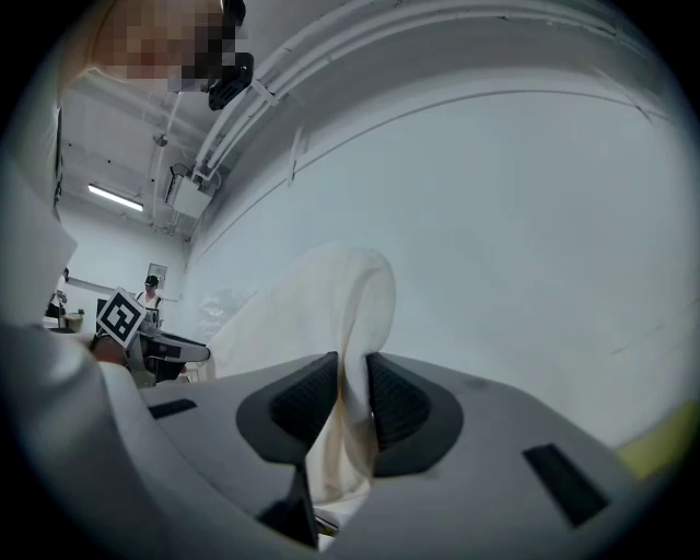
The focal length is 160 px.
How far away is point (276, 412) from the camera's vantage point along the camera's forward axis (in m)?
0.051

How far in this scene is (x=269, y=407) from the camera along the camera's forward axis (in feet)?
0.157

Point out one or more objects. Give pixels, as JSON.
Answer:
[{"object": "cushion", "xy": [328, 312]}]

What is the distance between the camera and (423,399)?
5.4 centimetres
